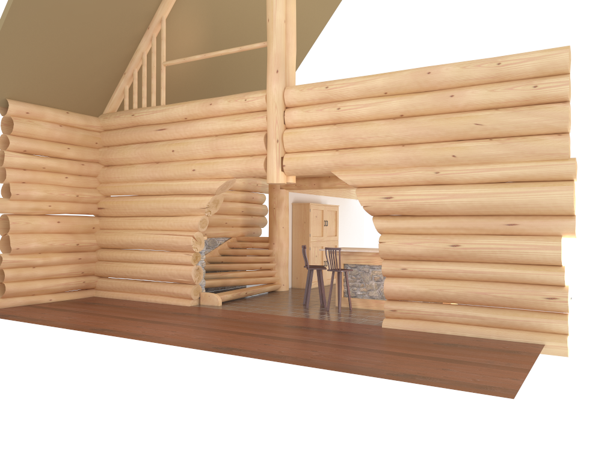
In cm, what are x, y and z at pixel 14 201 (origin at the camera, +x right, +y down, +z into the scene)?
(-624, -62, 1134)

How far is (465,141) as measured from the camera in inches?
344

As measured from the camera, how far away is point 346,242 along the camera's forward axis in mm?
18324

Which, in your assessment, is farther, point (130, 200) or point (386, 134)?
point (130, 200)

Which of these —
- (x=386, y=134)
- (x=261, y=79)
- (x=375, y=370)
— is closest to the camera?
(x=375, y=370)

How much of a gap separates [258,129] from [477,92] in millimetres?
4378

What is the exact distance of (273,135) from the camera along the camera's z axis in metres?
10.4

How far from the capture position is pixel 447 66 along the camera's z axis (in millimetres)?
8863

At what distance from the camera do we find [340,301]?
10.9 m

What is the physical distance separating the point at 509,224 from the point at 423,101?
2508mm

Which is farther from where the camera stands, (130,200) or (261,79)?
(261,79)

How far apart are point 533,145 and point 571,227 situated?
4.48 ft

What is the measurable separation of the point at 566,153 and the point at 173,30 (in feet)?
30.9

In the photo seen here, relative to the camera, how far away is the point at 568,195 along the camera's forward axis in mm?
7875

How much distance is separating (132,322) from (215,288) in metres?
4.78

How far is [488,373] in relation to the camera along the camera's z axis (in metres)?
6.40

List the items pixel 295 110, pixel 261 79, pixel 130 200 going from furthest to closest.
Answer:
pixel 261 79 → pixel 130 200 → pixel 295 110

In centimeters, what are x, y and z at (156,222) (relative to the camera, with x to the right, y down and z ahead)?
(-347, -19, 1223)

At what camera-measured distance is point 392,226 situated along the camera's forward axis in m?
9.37

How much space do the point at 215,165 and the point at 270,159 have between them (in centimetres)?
145

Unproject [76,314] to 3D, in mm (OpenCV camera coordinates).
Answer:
(-4547, 1634, 10461)

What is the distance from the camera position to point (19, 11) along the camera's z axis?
10.1 meters

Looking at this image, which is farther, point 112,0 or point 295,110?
point 112,0
